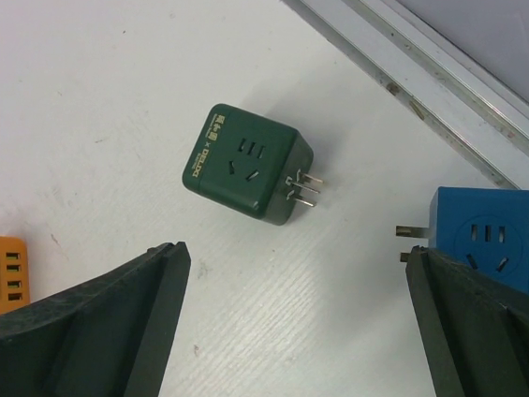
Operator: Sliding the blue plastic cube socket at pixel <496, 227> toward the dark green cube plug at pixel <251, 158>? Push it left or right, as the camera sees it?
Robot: left
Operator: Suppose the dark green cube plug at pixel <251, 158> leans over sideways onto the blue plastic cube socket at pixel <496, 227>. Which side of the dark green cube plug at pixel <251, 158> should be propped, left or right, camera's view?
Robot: right
